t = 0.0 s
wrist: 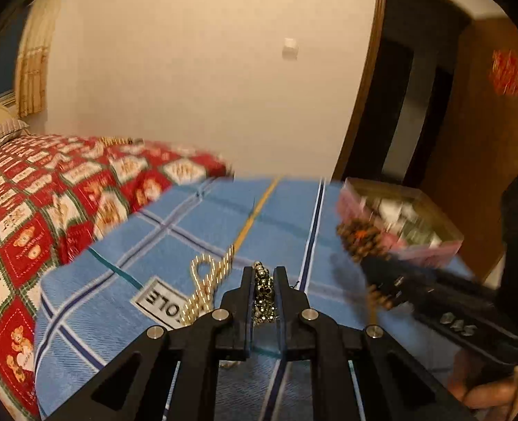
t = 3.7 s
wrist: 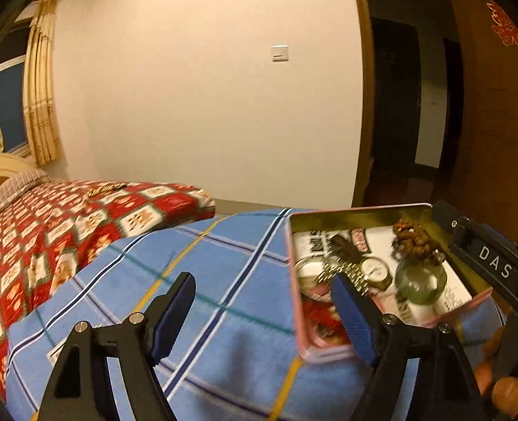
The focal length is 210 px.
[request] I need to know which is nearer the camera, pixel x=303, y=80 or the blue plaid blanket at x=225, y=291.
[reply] blue plaid blanket at x=225, y=291
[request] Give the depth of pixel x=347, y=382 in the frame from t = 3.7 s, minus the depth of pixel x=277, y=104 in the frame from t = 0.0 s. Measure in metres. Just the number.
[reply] -1.053
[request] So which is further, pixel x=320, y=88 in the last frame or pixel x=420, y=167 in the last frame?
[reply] pixel x=420, y=167 in the last frame
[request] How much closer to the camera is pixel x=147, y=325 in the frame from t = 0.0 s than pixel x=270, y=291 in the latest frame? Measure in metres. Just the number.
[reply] 0.071
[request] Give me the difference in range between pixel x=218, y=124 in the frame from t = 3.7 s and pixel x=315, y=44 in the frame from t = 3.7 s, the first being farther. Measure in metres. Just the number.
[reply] 0.395
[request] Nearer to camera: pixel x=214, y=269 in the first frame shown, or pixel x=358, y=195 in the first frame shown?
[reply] pixel x=214, y=269 in the first frame shown
